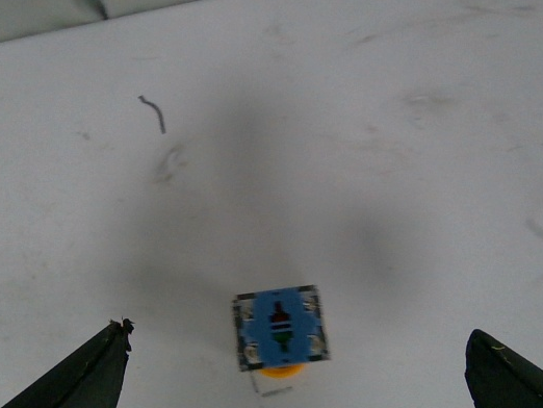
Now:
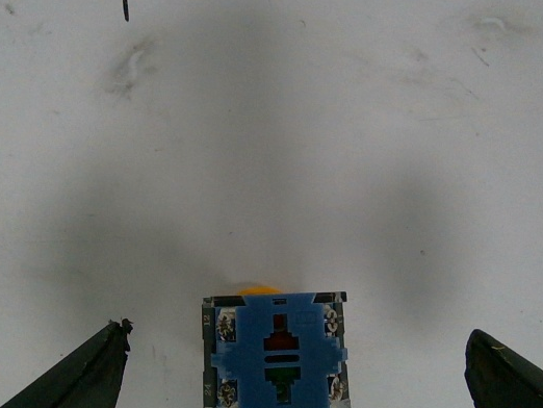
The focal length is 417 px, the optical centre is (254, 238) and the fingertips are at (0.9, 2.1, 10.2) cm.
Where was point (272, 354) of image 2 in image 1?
[274, 324]
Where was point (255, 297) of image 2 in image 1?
[262, 292]
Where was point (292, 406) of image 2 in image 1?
[289, 354]
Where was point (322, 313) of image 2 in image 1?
[302, 298]
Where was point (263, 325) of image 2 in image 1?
[268, 308]
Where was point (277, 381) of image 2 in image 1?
[281, 343]
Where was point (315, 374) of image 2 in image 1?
[301, 334]
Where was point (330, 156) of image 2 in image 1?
[313, 207]
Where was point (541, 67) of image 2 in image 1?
[461, 125]
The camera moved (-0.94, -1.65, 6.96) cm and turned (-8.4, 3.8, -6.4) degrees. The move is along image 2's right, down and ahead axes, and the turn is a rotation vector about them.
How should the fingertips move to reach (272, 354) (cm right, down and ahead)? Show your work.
Match in image 1: (274, 324)
Lens distortion: small
Without the rotation = (274, 324) rotated by (8.4, -3.8, 6.4) degrees = (240, 262)
Disparity in y = 262 - 354 = -92 px
Pixels from centre = 262 - 238 = 24 px
Depth = (focal length * move down - pixels from centre * move ahead) / disparity = (417 * (-1.65) - 24 * 6.96) / (-92) = (-688.05 - 167.04) / (-92) = -855.09 / (-92) = 9.3 cm
Right of the camera = (x - centre x) * depth / focal length = (272 - 254) * 9.3 / 417 = 0.4 cm
Down from the camera = (y - centre y) * depth / focal length = (354 - 238) * 9.3 / 417 = 2.6 cm
From the fingertips = (right, down, depth) - fingertips = (0.4, 2.6, 9.3) - (0.9, 2.1, 10.2) = (-0.5, 0.5, -0.9) cm
Between the fingers? yes
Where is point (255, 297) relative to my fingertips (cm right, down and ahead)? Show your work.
Match in image 1: (262, 292)
Lens distortion: small
Without the rotation = (262, 292) rotated by (8.4, -3.8, 6.4) degrees = (232, 230)
Disparity in y = 230 - 297 = -67 px
Pixels from centre = 230 - 238 = -8 px
Depth = (focal length * move down - pixels from centre * move ahead) / disparity = (417 * (-1.65) - (-8) * 6.96) / (-67) = (-688.05 - (-55.68)) / (-67) = -632.37 / (-67) = 9.4 cm
Right of the camera = (x - centre x) * depth / focal length = (255 - 254) * 9.4 / 417 = 0.0 cm
Down from the camera = (y - centre y) * depth / focal length = (297 - 238) * 9.4 / 417 = 1.3 cm
From the fingertips = (right, down, depth) - fingertips = (0.0, 1.3, 9.4) - (0.9, 2.1, 10.2) = (-0.9, -0.8, -0.8) cm
Between the fingers? maybe
